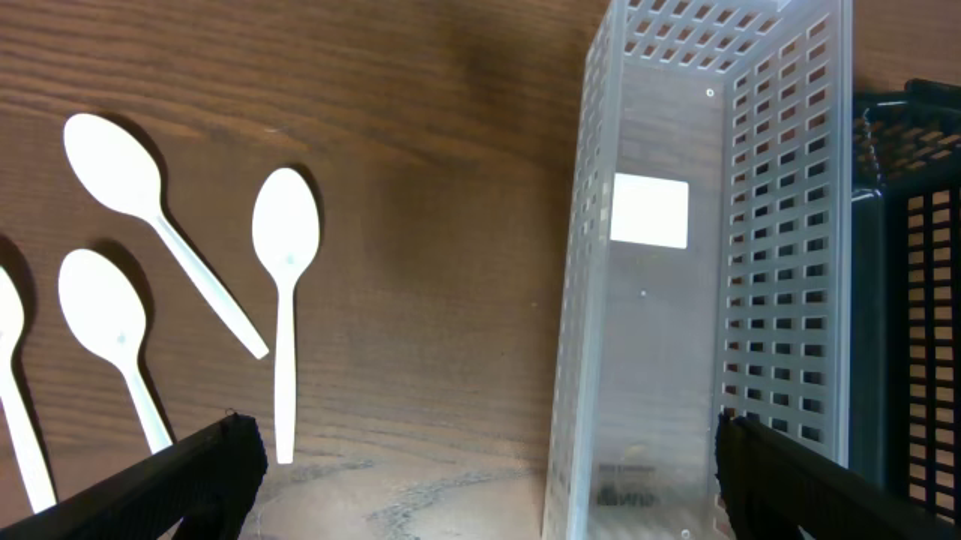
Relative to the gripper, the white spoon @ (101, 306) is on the left.
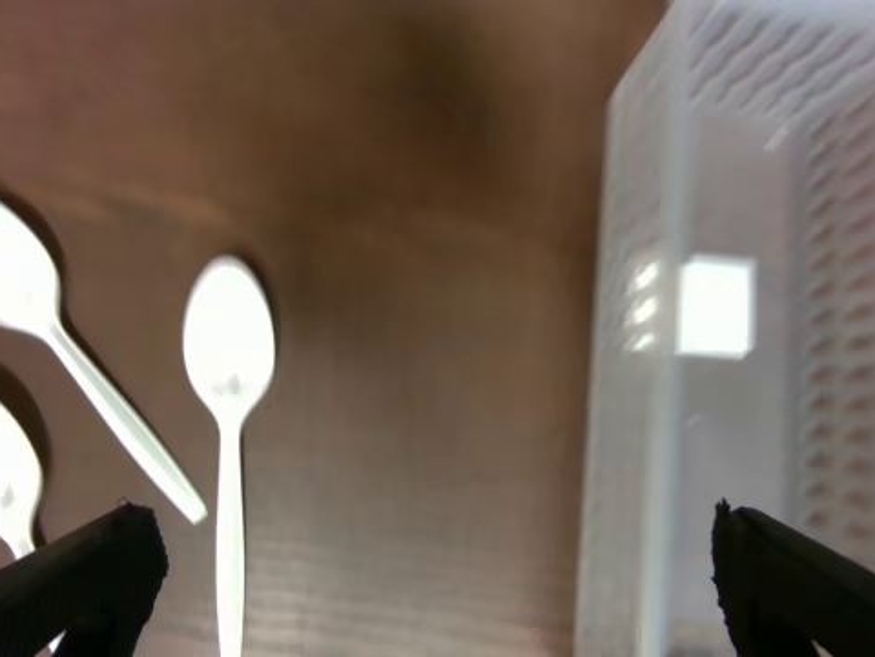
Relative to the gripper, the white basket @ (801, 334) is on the right.
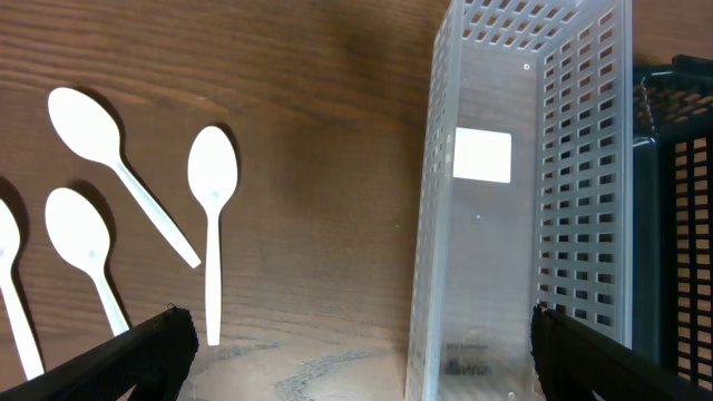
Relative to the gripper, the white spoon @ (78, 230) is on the left.
